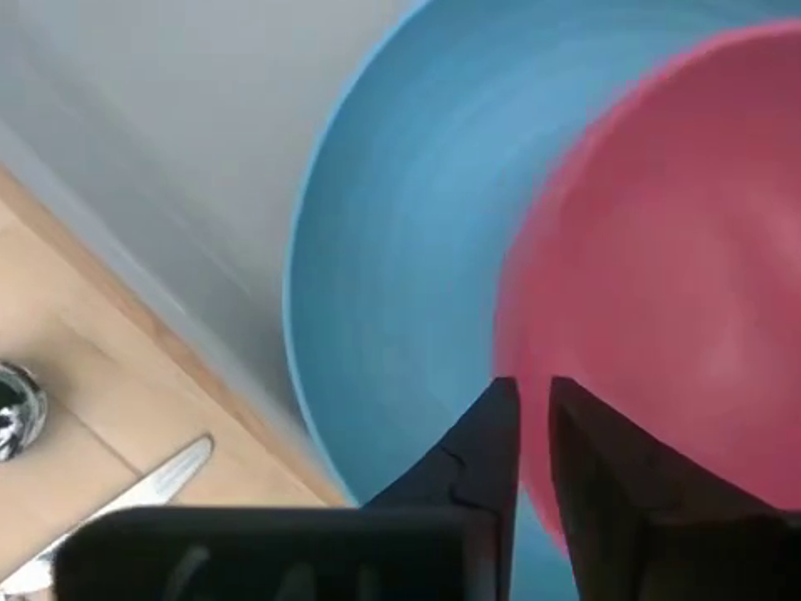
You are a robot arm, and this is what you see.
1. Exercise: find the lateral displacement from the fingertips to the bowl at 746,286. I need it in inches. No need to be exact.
right: 3
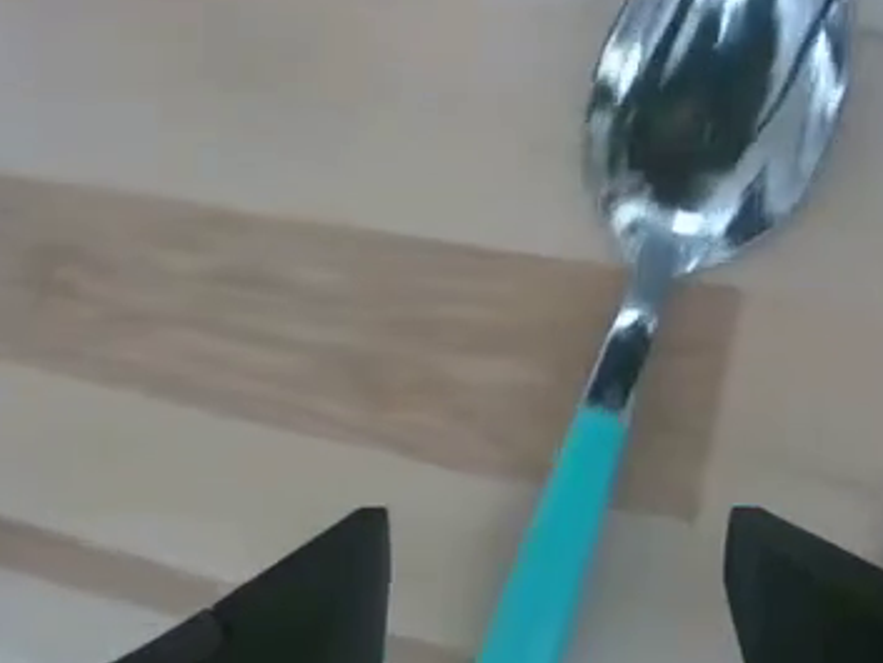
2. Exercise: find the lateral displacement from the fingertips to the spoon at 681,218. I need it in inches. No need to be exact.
right: 1
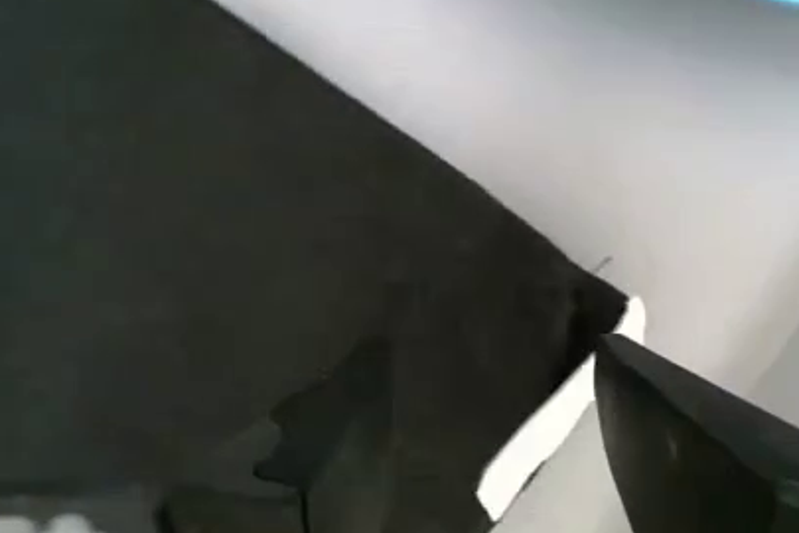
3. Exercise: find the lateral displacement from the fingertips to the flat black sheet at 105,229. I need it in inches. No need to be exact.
left: 3
